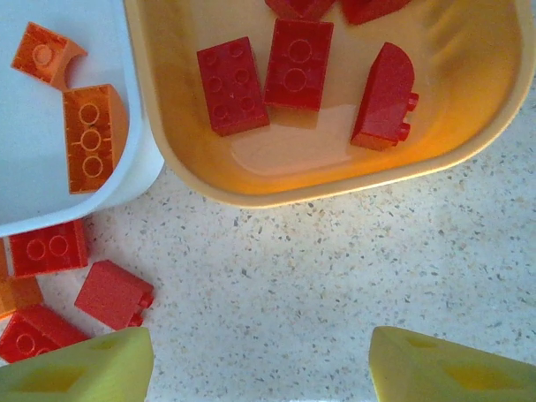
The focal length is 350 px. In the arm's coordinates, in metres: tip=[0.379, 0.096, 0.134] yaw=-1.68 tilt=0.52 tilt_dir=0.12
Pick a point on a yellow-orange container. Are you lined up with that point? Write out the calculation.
Yellow-orange container: pixel (262, 181)
Where the gripper would land: (284, 279)
Offset right in the image ≈ -0.012 m
Offset up in the image ≈ 0.061 m
Image right, in the arm's axes = (cos(yaw), sin(yaw)) = (cos(-1.68), sin(-1.68)) = (-0.109, -0.994)
Image up, in the arm's axes = (-sin(yaw), cos(yaw)) = (0.994, -0.109)
Move = offset right × image right + offset up × image up = -0.012 × (-0.109, -0.994) + 0.061 × (0.994, -0.109) = (0.062, 0.005) m
Target = tip + move = (0.379, 0.096) + (0.062, 0.005) = (0.441, 0.101) m
Distance to move = √(0.062² + 0.005²) = 0.062 m
Lined up (within 0.02 m)? 0.062 ≥ 0.02, so no
